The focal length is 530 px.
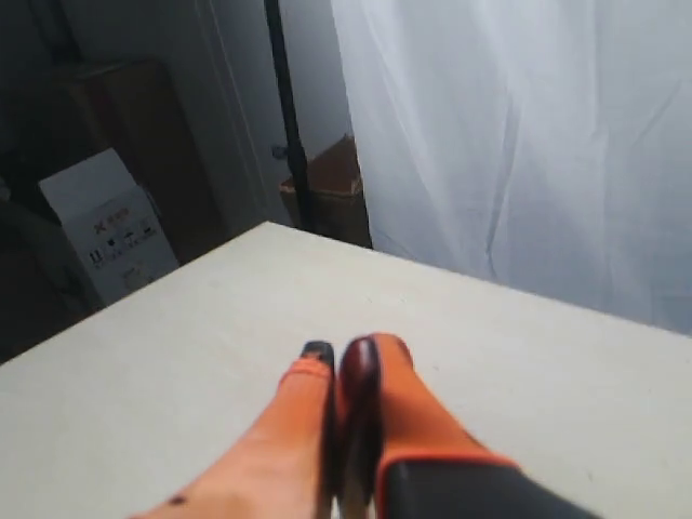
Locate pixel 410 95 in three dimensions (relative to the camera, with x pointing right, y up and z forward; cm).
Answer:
(7.5, 16.3, 61.4)

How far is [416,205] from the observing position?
676 mm

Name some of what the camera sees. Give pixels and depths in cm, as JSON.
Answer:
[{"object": "black stand", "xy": [287, 118], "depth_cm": 75.2}]

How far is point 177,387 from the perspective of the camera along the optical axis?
441 millimetres

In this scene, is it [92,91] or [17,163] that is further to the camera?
[17,163]

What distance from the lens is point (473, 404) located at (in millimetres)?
364

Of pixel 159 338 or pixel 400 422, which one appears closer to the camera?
pixel 400 422

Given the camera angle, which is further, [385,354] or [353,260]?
[353,260]

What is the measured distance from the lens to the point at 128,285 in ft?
4.26

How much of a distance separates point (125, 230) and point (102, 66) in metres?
0.56

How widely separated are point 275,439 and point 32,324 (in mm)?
1637

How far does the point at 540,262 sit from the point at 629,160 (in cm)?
15.0

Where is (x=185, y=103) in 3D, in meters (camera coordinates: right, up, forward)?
(-0.456, 0.383, 1.533)

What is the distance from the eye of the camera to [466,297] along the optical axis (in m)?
0.48

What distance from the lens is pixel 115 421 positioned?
1.378 feet

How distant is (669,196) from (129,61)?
1477 mm

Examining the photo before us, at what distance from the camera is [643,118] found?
46.7cm

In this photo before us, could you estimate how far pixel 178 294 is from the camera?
0.59 m
